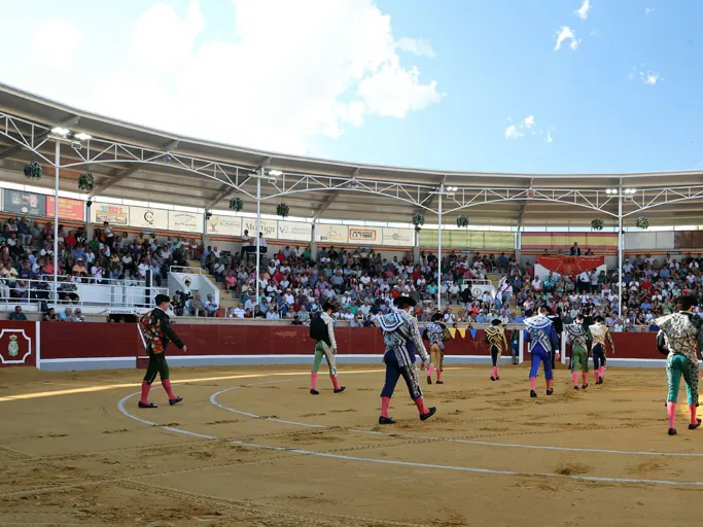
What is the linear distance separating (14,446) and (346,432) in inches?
143

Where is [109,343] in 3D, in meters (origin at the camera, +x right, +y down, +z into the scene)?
(-7.00, 2.32, 22.26)

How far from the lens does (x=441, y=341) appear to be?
17331 millimetres

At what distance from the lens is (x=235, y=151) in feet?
93.9

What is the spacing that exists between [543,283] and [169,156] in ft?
61.0

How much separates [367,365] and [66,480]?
2041cm

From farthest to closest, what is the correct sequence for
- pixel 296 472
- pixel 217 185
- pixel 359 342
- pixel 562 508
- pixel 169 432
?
pixel 217 185, pixel 359 342, pixel 169 432, pixel 296 472, pixel 562 508

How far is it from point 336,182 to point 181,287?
8257 millimetres

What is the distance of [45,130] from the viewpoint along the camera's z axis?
85.7 feet

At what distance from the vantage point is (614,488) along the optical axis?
230 inches

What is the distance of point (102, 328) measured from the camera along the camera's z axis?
22.2 metres

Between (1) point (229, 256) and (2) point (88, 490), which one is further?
(1) point (229, 256)

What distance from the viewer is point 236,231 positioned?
36.7m

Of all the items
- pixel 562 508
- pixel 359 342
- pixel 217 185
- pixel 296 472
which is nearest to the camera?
pixel 562 508

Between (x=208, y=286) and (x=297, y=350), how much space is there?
6031mm

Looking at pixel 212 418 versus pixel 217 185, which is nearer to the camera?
pixel 212 418

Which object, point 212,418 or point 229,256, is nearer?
point 212,418

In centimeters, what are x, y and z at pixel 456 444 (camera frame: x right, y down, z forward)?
(118, 203, 822)

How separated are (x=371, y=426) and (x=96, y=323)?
14.5 meters

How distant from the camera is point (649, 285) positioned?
1351 inches

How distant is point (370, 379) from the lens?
1904cm

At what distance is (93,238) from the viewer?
1250 inches

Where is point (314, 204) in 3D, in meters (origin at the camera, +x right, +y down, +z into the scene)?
(-1.80, -2.92, 36.80)
